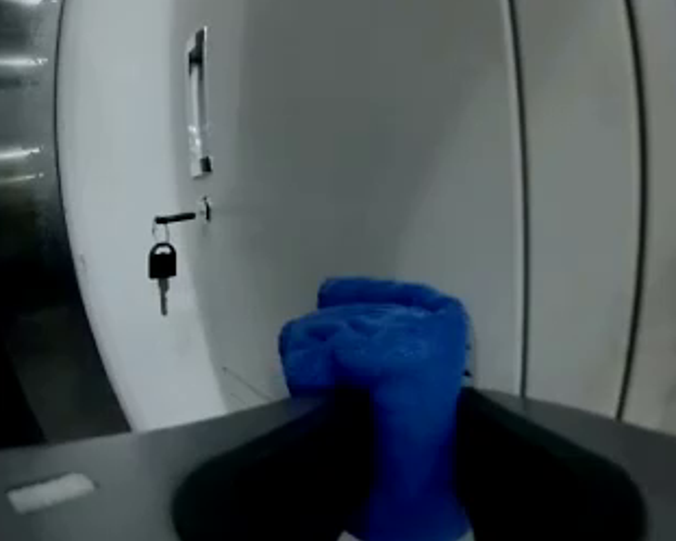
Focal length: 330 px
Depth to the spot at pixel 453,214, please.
Around 3.9 inches.

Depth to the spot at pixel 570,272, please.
Around 3.0 inches.

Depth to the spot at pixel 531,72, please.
Around 2.7 inches.

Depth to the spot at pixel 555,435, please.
Around 2.3 inches.

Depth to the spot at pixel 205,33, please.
Around 8.0 inches.

